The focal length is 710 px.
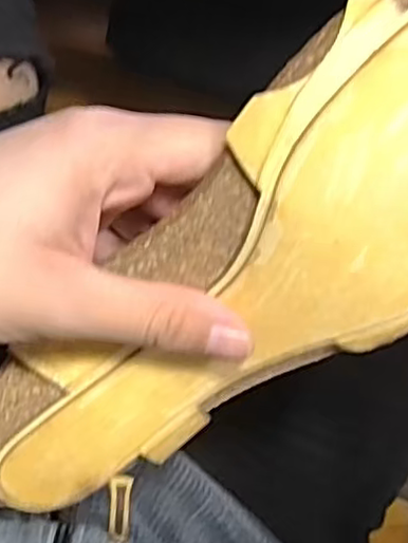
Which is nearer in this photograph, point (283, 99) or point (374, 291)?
point (283, 99)

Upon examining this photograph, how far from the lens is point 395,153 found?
0.617 feet

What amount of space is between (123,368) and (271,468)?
0.183 m

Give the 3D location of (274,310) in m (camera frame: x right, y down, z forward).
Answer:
(0.021, 0.011, 0.219)

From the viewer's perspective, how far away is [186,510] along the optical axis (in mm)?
350

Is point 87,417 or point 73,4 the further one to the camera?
point 73,4

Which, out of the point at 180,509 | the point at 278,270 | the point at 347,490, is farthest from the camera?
the point at 347,490

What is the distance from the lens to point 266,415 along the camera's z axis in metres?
0.388

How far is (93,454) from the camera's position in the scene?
0.829ft

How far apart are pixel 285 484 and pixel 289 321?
7.91 inches

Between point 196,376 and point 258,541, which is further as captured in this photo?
point 258,541

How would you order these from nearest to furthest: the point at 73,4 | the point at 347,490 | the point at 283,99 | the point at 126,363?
the point at 283,99
the point at 126,363
the point at 347,490
the point at 73,4

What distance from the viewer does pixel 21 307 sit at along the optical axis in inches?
7.67

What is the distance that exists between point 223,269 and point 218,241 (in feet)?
0.034

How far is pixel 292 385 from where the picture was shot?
39.1cm

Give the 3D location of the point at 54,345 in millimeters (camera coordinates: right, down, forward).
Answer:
(-50, 24, 239)

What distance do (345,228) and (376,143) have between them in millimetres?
26

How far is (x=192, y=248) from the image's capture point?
8.33 inches

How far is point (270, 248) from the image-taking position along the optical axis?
20.3 cm

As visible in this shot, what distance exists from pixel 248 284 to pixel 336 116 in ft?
0.194

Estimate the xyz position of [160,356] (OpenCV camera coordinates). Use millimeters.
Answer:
(-14, 27, 234)

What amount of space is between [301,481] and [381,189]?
0.249 metres

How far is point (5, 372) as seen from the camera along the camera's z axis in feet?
0.812
